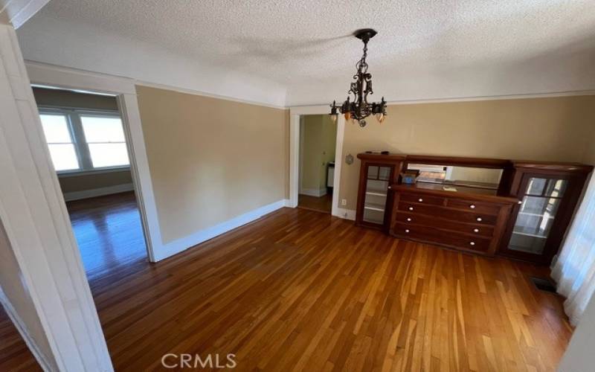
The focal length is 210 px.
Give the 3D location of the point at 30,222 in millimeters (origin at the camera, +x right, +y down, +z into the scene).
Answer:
(-1119, 154, 877)

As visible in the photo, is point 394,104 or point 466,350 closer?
point 466,350

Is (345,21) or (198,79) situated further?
(198,79)

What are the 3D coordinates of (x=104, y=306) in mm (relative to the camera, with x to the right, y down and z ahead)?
(-1836, 1143, 1994)

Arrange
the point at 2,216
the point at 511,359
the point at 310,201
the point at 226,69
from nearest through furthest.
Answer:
1. the point at 2,216
2. the point at 511,359
3. the point at 226,69
4. the point at 310,201

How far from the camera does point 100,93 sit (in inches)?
80.6

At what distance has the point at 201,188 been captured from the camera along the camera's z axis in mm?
3041

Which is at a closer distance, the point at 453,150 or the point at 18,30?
the point at 18,30

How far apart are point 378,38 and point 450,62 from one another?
1249 mm

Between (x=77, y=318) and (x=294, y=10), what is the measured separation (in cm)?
228

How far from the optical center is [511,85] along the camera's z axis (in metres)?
2.73

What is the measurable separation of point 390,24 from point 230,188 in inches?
115

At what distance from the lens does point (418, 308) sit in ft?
6.59

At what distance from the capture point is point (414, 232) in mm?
3223

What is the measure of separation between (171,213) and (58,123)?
15.9 ft

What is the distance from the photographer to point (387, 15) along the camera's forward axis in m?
1.59

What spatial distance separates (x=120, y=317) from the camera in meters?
1.88

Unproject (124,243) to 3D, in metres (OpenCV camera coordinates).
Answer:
(-2.60, 0.87, 3.15)

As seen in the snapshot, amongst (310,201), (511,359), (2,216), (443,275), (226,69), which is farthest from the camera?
(310,201)

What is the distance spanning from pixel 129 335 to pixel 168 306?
323mm

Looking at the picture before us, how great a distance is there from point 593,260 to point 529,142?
1612mm

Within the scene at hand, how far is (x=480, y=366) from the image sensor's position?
4.96ft

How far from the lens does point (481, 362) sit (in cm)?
154
